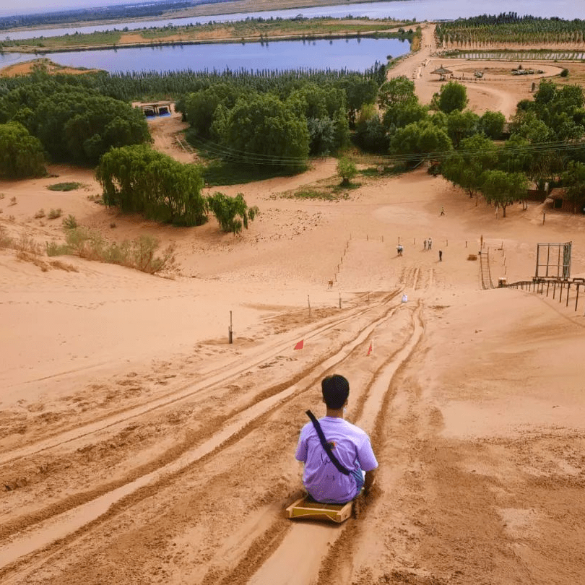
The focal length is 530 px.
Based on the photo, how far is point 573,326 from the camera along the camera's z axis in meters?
9.59

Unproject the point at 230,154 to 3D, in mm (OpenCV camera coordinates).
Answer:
(-5555, -12234, 46812)

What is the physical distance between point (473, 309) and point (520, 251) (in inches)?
544

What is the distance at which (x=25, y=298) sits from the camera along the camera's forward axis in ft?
41.0

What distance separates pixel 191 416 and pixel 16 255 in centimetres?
1177

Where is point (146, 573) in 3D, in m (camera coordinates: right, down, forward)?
(-1.19, 2.30, 4.30)

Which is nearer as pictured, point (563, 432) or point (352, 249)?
point (563, 432)

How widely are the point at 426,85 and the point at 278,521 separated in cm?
7273

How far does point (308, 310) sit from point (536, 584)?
38.2 ft

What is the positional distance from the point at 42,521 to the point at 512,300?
11.0 metres

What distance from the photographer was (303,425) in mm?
7098

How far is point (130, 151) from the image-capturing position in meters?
34.2

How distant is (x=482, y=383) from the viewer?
8.16 metres

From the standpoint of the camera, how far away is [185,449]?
21.5ft

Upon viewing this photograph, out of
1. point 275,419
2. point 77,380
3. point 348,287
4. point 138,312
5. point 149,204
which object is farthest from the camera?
point 149,204

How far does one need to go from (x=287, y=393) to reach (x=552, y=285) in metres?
10.2

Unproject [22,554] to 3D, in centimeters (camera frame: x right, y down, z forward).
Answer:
(-241, 233, 469)

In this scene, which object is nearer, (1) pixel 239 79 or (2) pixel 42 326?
(2) pixel 42 326

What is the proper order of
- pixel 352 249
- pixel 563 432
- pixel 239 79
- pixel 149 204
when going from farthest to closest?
1. pixel 239 79
2. pixel 149 204
3. pixel 352 249
4. pixel 563 432

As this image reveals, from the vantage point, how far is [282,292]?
19.1 m

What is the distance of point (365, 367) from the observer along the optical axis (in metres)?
9.78

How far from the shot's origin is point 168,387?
8633 mm

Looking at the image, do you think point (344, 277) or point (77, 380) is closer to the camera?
point (77, 380)
